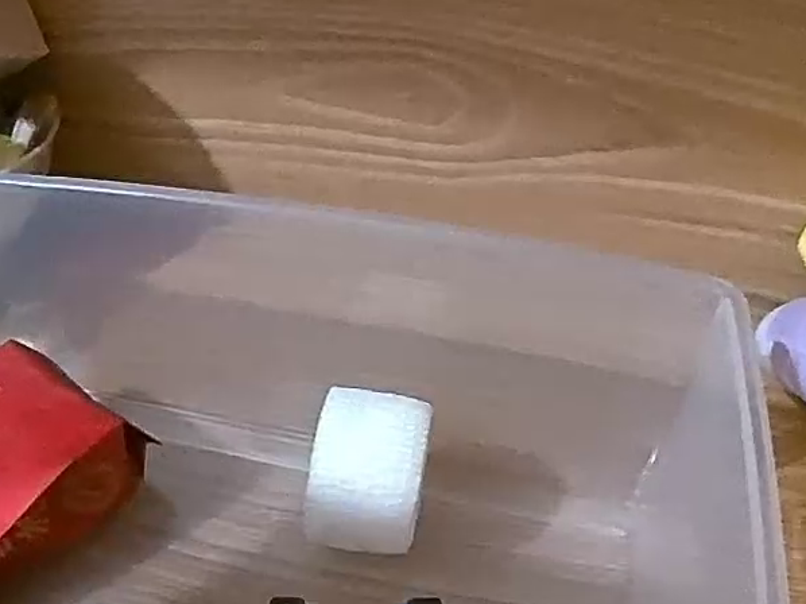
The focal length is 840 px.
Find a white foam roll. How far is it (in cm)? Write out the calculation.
Location: (365, 467)
Endpoints: (354, 552), (378, 392)
Size in pixels = sqrt((378 - 354)^2 + (552 - 392)^2) = 162 px
Real size ≈ 3.8 cm
Distance = focal length * real size / size in pixels = 840 * 3.8 / 162 = 19.7 cm
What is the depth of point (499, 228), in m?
0.309
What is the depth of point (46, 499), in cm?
19.2
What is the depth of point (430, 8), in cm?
26.0
